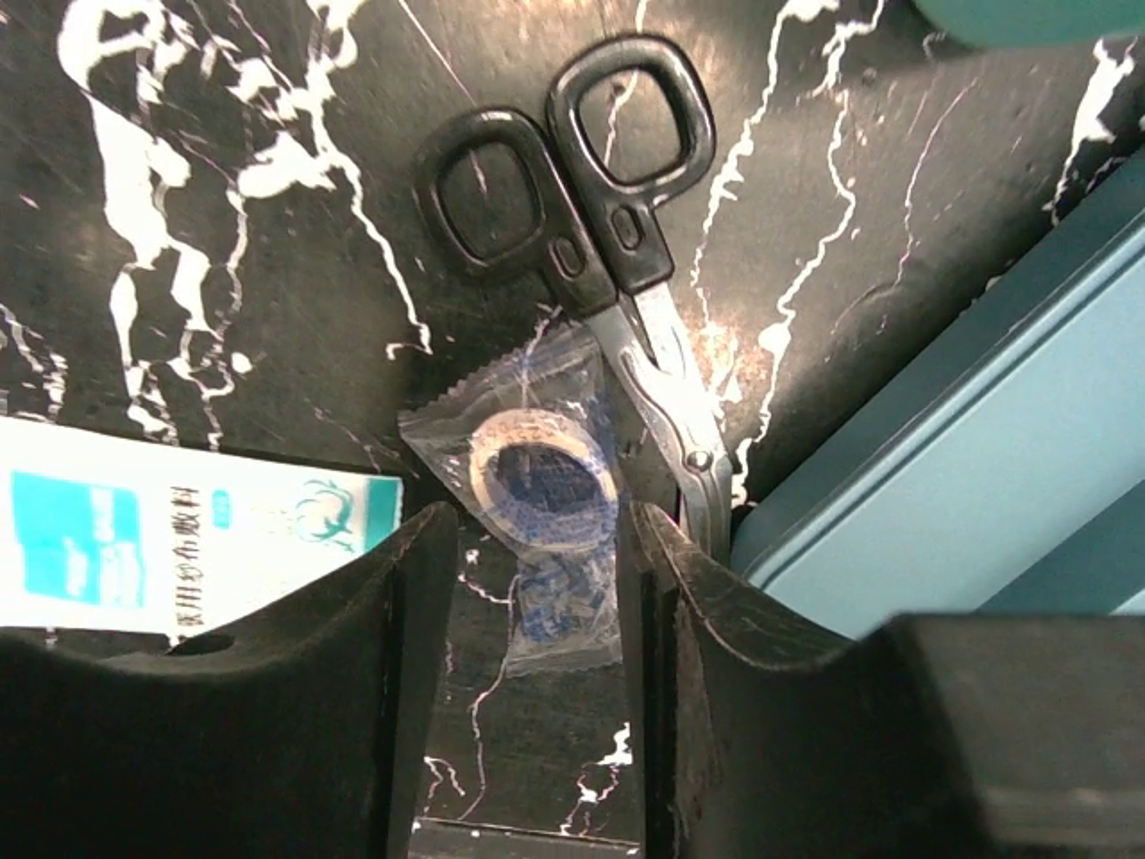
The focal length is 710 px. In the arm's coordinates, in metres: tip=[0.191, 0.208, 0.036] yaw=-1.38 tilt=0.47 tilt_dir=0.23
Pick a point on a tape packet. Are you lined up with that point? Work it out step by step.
Tape packet: pixel (537, 475)
Spot straight below the gripper: (537, 500)
Gap right in the image: about 0.000 m
Gap up in the image: about 0.006 m
Image right, in the arm's axes = (cos(yaw), sin(yaw)) = (cos(-1.38), sin(-1.38)) = (0.190, -0.982)
Image up, in the arm's axes = (-sin(yaw), cos(yaw)) = (0.982, 0.190)
Move = gap right * image right + gap up * image up = 0.000 * (0.190, -0.982) + 0.006 * (0.982, 0.190) = (0.006, 0.001) m
Goal = tip + move = (0.191, 0.208) + (0.006, 0.001) = (0.197, 0.209) m
Distance to move = sqrt(0.006^2 + 0.001^2) = 0.006 m
Lined up (within 0.02 m)? 0.006 < 0.02, so yes
